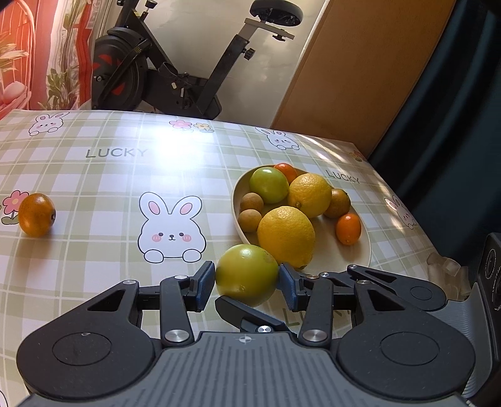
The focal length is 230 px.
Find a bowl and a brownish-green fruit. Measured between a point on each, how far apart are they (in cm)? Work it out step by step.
Bowl: at (360, 250), depth ≈ 27.6 cm
Brownish-green fruit: at (337, 203), depth ≈ 29.6 cm
Gap across the image ≈ 6.8 cm
Depth gap = 29.6 − 27.6 = 2.0 cm
Straight-line distance = √(gap across the image² + depth gap²) = √(6.8² + 2.0²) = 7.1 cm
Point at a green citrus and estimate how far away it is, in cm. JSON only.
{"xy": [246, 275], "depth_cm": 13.1}
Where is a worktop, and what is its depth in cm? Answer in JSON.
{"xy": [103, 175], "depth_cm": 24.5}
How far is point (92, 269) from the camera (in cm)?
17.2
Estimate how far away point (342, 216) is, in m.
0.29
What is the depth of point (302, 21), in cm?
83.5
